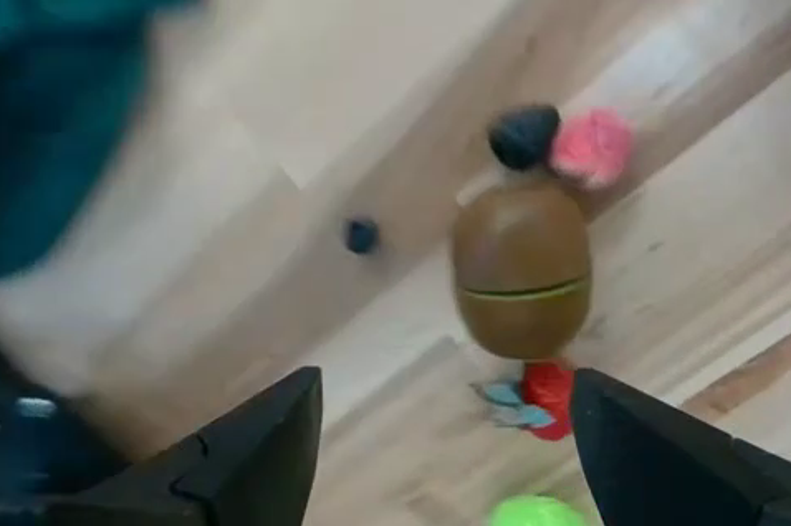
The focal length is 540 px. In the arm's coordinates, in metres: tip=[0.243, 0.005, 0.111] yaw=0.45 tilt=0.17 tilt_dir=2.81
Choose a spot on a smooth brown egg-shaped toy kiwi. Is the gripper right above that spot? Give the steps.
Smooth brown egg-shaped toy kiwi: pixel (522, 242)
Spot straight below the gripper: (468, 298)
Gap right in the picture: about 0.018 m
Gap up in the picture: about 0.022 m
Picture right, in the arm's axes = (cos(yaw), sin(yaw)) = (cos(0.45), sin(0.45)) = (0.900, 0.435)
Picture up, in the arm's axes = (-sin(yaw), cos(yaw)) = (-0.435, 0.900)
Move = gap right * picture right + gap up * picture up = 0.018 * (0.900, 0.435) + 0.022 * (-0.435, 0.900) = (0.007, 0.028) m
Target = tip + move = (0.243, 0.005) + (0.007, 0.028) = (0.250, 0.033) m
Length of the move = sqrt(0.007^2 + 0.028^2) = 0.029 m
Lined up (within 0.02 m)? 0.029 >= 0.02, so no
